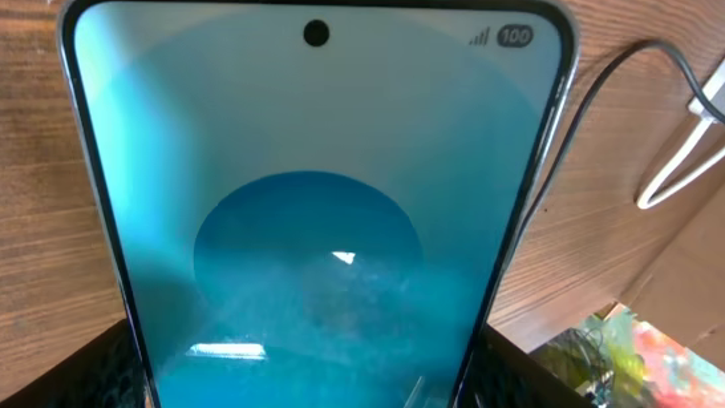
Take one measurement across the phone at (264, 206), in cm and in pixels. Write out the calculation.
True size ~ 6.6 cm
Endpoints: (98, 206), (523, 206)
Apparent size = 523 - 98 = 425 px
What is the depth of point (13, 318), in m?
0.122
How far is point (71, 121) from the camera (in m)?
0.100
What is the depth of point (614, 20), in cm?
19.9
